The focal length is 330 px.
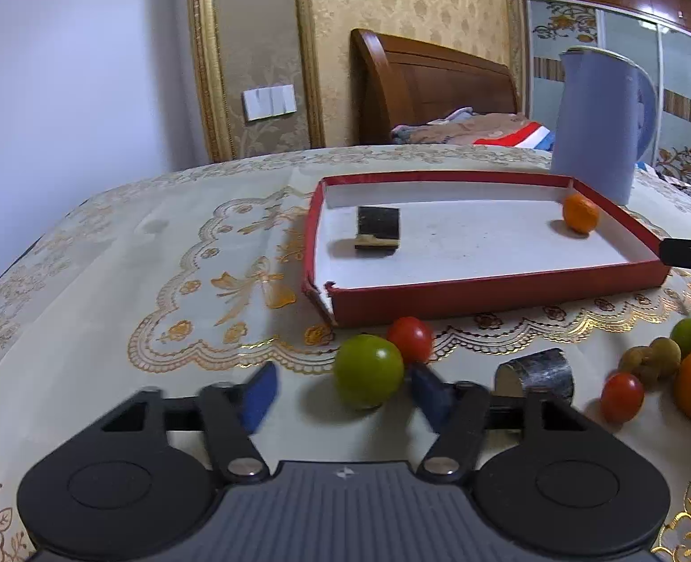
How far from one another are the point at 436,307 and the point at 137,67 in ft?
3.06

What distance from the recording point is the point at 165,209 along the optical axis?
41.5 cm

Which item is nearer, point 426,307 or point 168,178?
point 426,307

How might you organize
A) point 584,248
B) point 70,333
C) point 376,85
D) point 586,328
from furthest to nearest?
point 376,85 > point 584,248 > point 70,333 > point 586,328

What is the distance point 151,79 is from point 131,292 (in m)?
0.76

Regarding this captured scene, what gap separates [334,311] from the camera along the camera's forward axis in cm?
18.5

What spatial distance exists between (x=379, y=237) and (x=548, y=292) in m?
0.13

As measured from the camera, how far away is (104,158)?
25.73 inches

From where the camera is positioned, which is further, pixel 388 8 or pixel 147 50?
pixel 388 8

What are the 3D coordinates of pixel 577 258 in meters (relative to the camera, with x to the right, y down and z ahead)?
(0.210, -0.021, 0.250)

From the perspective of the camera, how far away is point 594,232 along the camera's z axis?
29.0 centimetres

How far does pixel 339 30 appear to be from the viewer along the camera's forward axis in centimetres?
97.7

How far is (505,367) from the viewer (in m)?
0.14

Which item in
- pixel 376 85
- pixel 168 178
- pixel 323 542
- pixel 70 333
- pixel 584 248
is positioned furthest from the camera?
pixel 376 85

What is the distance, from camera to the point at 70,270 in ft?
0.97

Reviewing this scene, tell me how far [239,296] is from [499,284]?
0.578 ft

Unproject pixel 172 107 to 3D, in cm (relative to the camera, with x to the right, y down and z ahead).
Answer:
(-47.3, -48.0, 74.3)

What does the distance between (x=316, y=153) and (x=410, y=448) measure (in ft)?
1.85

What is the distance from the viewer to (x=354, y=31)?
3.311ft

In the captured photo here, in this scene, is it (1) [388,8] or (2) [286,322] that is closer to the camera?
(2) [286,322]

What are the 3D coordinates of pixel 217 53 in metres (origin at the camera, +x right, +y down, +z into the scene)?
(-0.333, -0.595, 0.679)

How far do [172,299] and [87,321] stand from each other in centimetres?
8.6

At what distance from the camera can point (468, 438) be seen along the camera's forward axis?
6.9 centimetres
